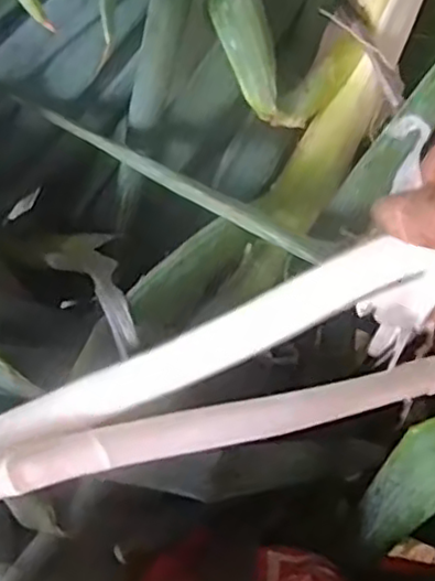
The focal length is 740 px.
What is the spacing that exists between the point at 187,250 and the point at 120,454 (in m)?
0.125

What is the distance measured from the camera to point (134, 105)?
1.450ft

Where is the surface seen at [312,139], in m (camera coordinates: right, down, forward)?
(0.058, -0.093, 0.445)

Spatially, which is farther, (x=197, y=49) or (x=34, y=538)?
(x=197, y=49)

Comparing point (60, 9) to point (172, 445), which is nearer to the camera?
point (172, 445)

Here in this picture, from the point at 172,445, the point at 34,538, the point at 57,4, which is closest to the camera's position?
the point at 172,445

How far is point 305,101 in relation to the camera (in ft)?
1.474

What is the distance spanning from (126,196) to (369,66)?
0.565 ft

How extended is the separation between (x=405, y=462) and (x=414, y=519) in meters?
0.026

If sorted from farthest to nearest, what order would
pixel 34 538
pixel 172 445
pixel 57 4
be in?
pixel 57 4 → pixel 34 538 → pixel 172 445

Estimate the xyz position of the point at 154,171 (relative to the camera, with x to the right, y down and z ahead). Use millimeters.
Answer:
(-36, -68, 413)

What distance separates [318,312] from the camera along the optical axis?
31.8 centimetres

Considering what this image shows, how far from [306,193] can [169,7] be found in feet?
0.462

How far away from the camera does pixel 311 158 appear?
1.430 feet

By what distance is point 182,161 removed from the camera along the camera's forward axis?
46.2 centimetres

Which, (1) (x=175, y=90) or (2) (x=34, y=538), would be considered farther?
(1) (x=175, y=90)

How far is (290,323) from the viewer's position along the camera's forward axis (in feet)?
1.053

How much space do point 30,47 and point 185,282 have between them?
0.180 meters

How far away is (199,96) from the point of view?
0.451 meters

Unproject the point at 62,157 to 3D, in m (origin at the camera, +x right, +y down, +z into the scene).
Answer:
(-0.102, -0.088, 0.478)

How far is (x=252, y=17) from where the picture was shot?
43.2 centimetres

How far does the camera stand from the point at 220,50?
452 mm

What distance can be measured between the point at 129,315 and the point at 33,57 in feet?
0.594
